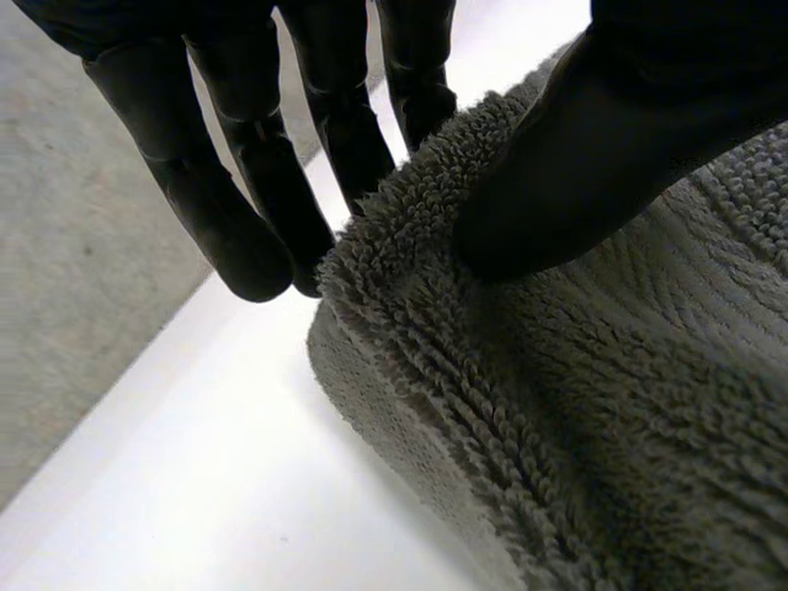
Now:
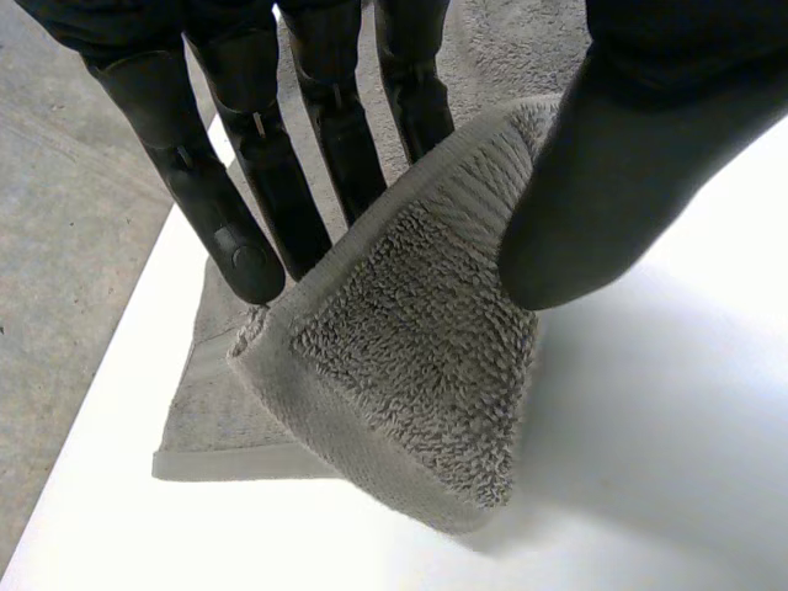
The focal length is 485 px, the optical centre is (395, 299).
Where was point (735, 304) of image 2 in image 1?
out of view
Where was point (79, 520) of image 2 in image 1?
[82, 485]
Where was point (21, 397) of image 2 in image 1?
[83, 328]
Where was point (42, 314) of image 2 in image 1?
[132, 248]
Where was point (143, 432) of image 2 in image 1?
[180, 409]
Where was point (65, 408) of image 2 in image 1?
[121, 354]
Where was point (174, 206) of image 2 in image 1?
hidden
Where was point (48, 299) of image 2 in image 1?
[143, 235]
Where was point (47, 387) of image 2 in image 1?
[111, 326]
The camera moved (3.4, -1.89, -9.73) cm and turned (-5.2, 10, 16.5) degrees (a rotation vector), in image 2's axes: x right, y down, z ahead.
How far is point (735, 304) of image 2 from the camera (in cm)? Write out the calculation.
In image 1: out of view, so can't triangulate
Depth ≈ 17.6 cm
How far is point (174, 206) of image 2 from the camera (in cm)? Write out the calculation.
In image 1: hidden, so can't triangulate
Depth ≈ 61.0 cm
